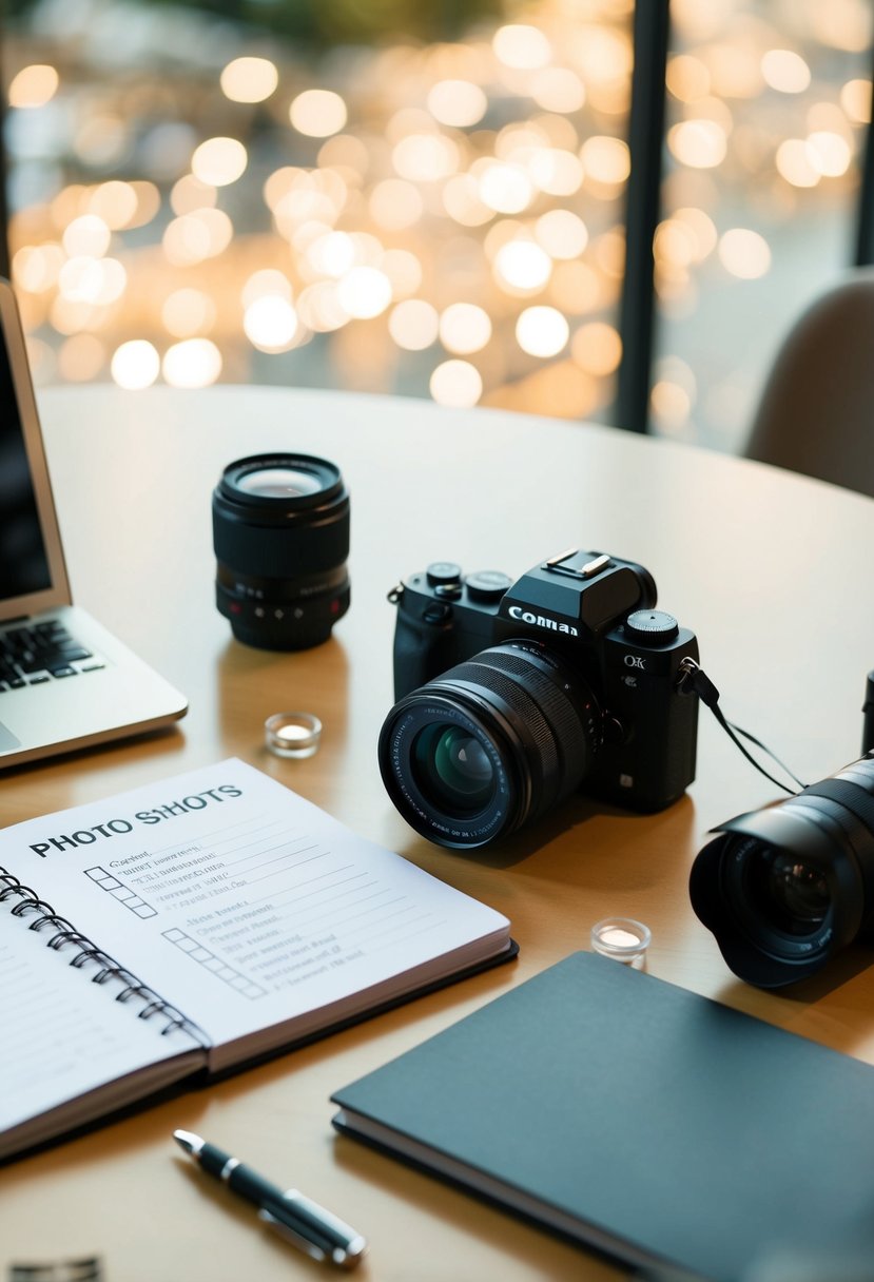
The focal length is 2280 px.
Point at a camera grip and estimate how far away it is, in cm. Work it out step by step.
Position in the image: (421, 648)
Opposite edges: (397, 699), (439, 607)
Size in pixels = √((439 - 397)² + (699 - 607)²) = 101 px
True size ≈ 4.5 cm
Depth = focal length × true size / size in pixels = 2280 × 4.5 / 101 = 101.6 cm
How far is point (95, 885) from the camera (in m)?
0.903
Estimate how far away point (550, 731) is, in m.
0.926
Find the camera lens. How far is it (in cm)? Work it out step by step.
Position in the image: (489, 743)
Opposite edges: (394, 802), (587, 684)
Size in pixels = √((587 - 394)² + (802 - 684)²) = 226 px
True size ≈ 9.3 cm
Depth = focal length × true size / size in pixels = 2280 × 9.3 / 226 = 93.8 cm
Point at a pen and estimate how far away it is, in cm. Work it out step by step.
Position in the image: (278, 1205)
Opposite edges: (173, 1133), (357, 1259)
Size in pixels = √((357 - 173)² + (1259 - 1133)²) = 223 px
True size ≈ 7.4 cm
Depth = focal length × true size / size in pixels = 2280 × 7.4 / 223 = 75.7 cm
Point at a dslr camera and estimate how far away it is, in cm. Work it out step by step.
Position in the image: (533, 696)
Opposite edges: (380, 740), (697, 651)
Size in pixels = √((697 - 380)² + (740 - 651)²) = 329 px
True size ≈ 13.8 cm
Depth = focal length × true size / size in pixels = 2280 × 13.8 / 329 = 95.6 cm
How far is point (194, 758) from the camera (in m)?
1.023
